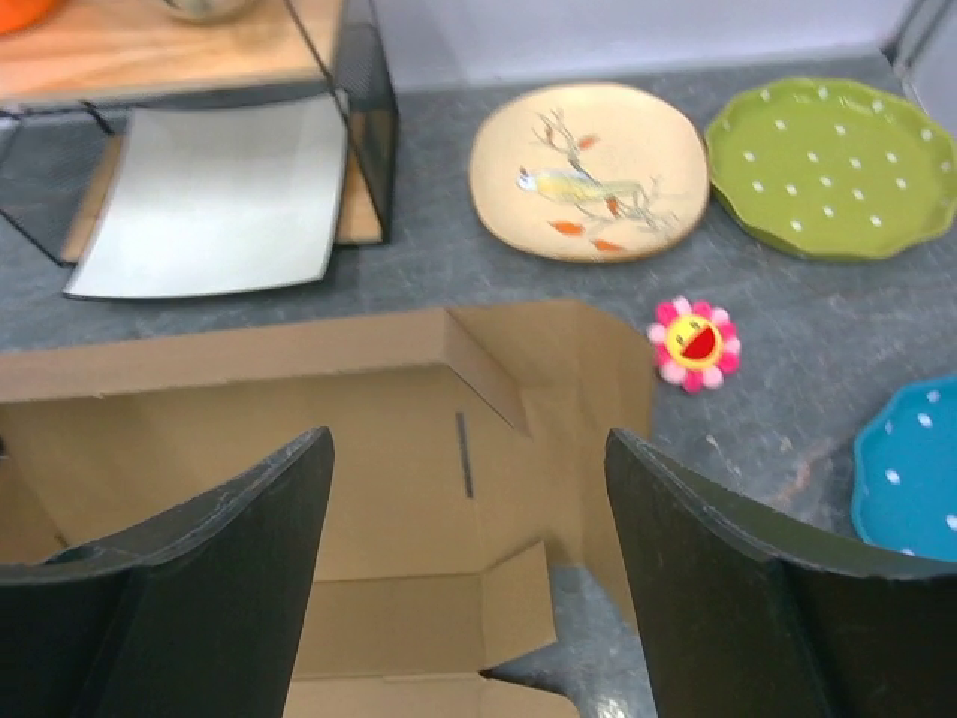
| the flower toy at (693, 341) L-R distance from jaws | 6.1 inches to the right |
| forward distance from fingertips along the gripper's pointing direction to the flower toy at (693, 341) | 7.5 inches |
